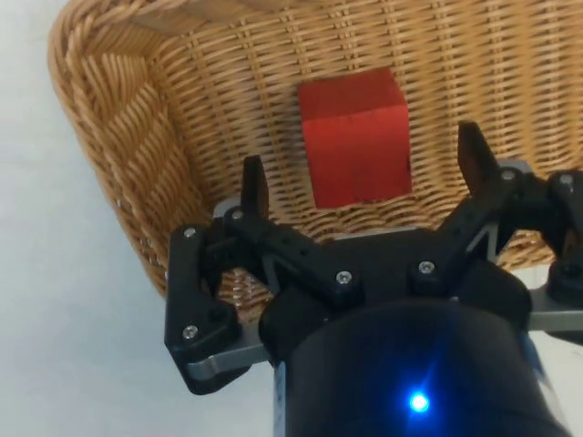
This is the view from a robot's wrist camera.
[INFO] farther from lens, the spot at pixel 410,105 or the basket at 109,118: the spot at pixel 410,105
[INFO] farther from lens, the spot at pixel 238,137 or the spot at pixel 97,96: the spot at pixel 238,137
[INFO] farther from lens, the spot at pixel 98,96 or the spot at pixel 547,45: the spot at pixel 547,45
